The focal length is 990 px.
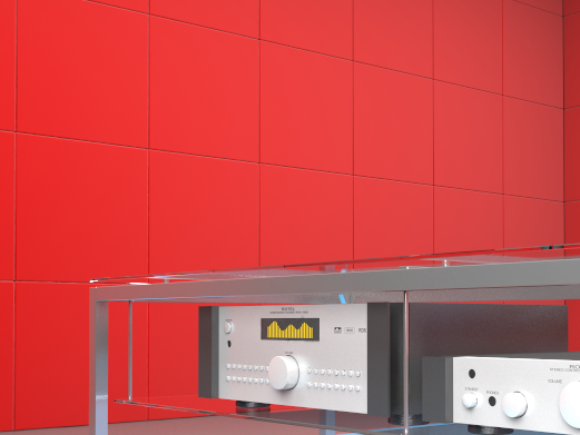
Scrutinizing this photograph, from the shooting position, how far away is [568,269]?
0.96m

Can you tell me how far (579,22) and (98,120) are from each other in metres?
2.84

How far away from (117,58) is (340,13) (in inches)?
44.1

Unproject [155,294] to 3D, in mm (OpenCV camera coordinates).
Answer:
(-215, 124, 1591)

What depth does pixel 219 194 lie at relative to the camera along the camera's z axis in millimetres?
3885

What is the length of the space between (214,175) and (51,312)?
85 cm

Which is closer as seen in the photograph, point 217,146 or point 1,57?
point 1,57

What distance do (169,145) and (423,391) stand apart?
8.96 ft

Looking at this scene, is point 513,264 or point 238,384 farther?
point 238,384

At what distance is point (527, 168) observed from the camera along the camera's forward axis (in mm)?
5052

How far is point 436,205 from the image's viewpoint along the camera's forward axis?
462 cm

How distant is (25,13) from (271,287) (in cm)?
242

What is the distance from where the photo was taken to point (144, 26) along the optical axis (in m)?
3.75

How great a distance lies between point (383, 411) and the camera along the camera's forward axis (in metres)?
1.20

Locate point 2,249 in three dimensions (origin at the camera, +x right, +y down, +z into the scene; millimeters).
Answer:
(-949, 110, 3341)

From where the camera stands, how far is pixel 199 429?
3.29m

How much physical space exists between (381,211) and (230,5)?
43.5 inches

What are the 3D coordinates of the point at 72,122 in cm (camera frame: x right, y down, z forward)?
(-75, -33, 354)

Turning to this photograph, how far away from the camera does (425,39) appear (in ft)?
15.3

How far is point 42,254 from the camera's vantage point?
135 inches

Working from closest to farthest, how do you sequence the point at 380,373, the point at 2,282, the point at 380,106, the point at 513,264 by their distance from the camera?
the point at 513,264
the point at 380,373
the point at 2,282
the point at 380,106

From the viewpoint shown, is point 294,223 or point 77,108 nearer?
point 77,108

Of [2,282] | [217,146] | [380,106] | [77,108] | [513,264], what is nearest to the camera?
[513,264]
